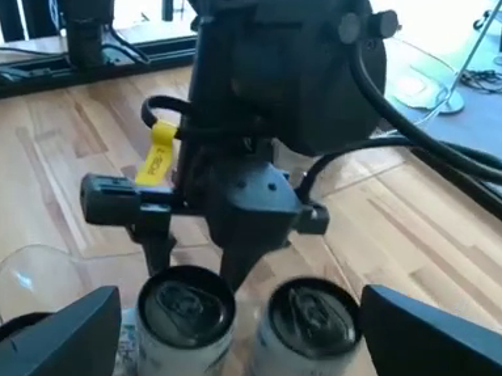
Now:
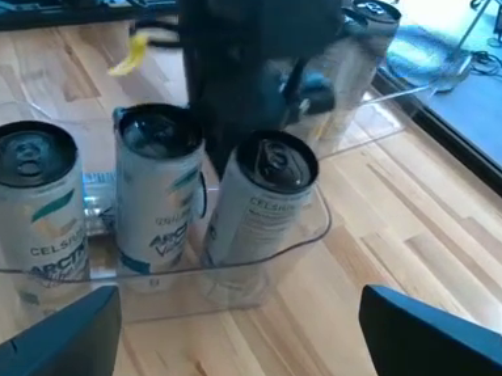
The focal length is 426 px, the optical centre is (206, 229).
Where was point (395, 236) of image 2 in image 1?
[398, 270]
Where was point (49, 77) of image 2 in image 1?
[60, 136]
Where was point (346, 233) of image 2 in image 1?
[349, 269]
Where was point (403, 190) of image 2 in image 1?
[404, 223]
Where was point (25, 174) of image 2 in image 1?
moved
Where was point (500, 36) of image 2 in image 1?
out of view
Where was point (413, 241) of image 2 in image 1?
[417, 274]
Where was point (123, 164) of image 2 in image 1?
moved
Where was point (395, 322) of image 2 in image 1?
on the gripper
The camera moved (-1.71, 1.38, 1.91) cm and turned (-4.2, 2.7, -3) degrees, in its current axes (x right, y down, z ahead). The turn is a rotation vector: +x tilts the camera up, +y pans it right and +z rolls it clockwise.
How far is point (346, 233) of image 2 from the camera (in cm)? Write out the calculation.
Same point in image 1: (349, 269)
Lens distortion: small
With the camera's turn undone = (349, 269) rotated by (4.2, -2.7, 3) degrees = (325, 244)
Disparity in x = 325 - 346 = -21 px
Pixels from centre = 325 - 206 = 119 px
Depth = (focal length * move right - pixels from centre * move ahead) / disparity = (426 * (-1.71) - 119 * 1.91) / (-21) = (-728.46 - 227.29) / (-21) = -955.75 / (-21) = 45.5 cm
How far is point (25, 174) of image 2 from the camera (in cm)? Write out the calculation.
Same point in image 1: it moved, so can't triangulate
Estimated depth: about 22.2 cm
